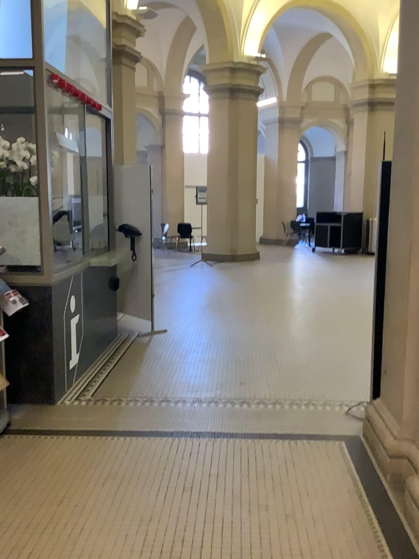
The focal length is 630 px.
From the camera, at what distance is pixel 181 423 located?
14.3 feet

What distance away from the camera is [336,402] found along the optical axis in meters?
4.70

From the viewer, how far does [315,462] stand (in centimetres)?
373

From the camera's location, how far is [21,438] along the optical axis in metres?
4.07

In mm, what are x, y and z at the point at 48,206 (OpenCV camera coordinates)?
(-1200, -542, 4666)

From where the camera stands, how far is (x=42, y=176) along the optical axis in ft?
15.1

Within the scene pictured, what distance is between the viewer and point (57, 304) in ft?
15.5

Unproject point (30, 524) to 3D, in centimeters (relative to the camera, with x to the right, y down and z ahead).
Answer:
(-86, 118, 299)

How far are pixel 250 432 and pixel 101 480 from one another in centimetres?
113

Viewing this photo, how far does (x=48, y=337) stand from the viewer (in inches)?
186

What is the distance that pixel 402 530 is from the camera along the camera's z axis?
2.94 m

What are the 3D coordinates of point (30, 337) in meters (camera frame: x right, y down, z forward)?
(-1.35, 0.43, 4.70)

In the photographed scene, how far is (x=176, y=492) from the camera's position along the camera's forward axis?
3355mm
